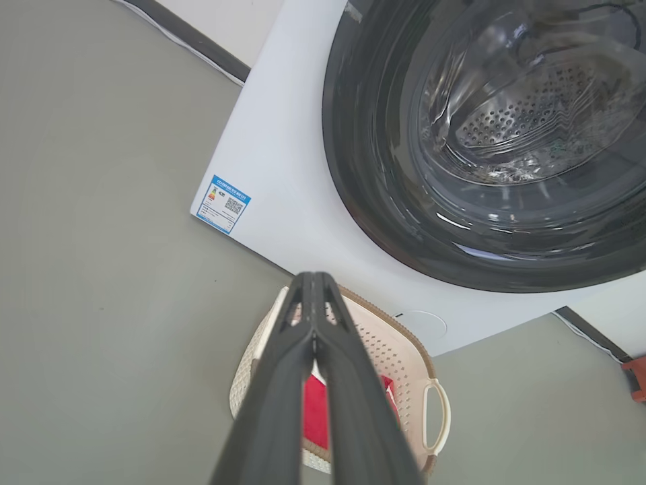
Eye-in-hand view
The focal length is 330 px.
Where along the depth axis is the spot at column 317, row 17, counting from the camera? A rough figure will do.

The depth is 37 centimetres.

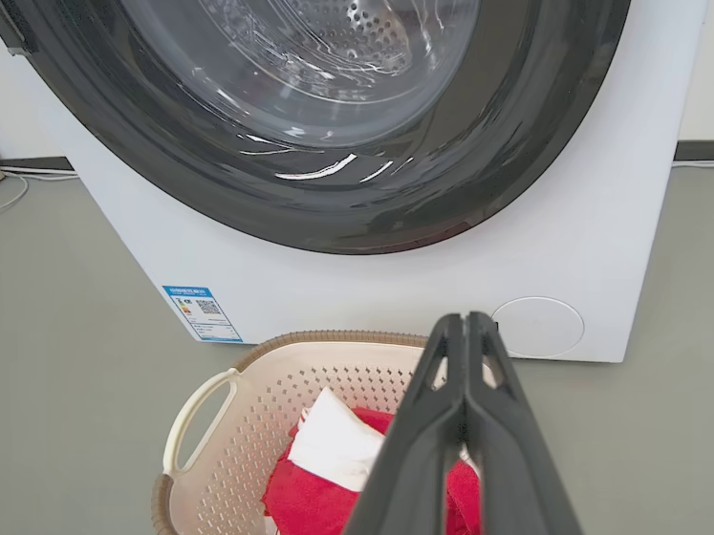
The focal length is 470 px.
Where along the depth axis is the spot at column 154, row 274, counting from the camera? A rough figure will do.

The depth is 64 centimetres.

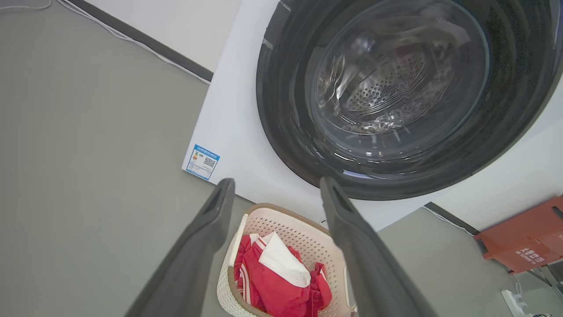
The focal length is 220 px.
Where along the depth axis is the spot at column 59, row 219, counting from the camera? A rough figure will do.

The depth is 41 centimetres.

